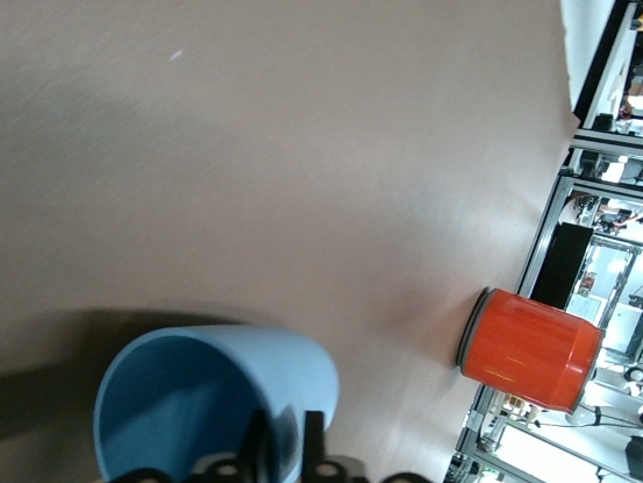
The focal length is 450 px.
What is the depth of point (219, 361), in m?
0.221
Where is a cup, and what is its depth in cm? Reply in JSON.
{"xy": [209, 384], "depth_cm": 21.7}
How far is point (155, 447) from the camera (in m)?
0.189
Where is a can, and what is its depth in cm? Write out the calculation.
Pixel: (529, 349)
Edge pixels: (511, 394), (545, 305)
Apparent size = √((545 - 511)² + (394 - 305)²) = 95 px
Actual size ≈ 16.4 cm
Depth = focal length · actual size / apparent size = 450 · 16.4 / 95 = 77.7 cm
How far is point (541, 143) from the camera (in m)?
0.828
